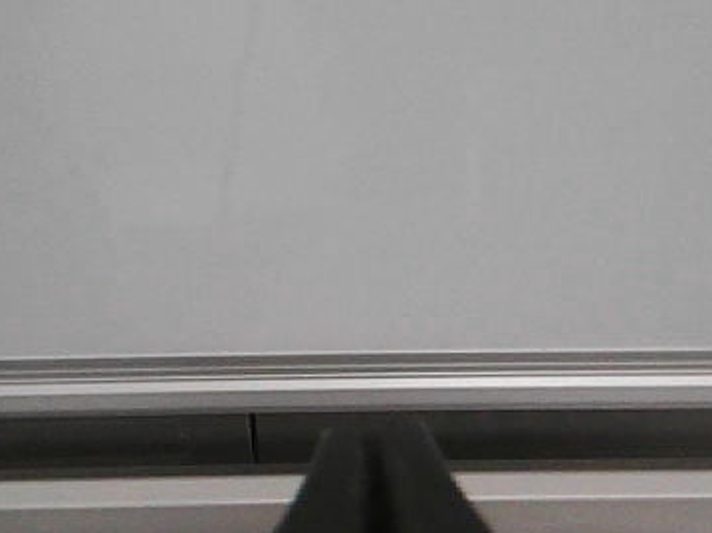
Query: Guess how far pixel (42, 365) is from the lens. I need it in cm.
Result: Approx. 31.5 centimetres
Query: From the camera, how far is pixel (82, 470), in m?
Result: Approx. 0.348 metres
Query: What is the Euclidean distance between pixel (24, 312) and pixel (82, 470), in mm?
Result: Approx. 71 millimetres
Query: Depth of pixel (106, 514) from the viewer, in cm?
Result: Approx. 33.7 centimetres
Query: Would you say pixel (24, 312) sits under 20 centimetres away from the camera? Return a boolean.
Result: False
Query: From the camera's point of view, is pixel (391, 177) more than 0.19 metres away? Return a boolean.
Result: True
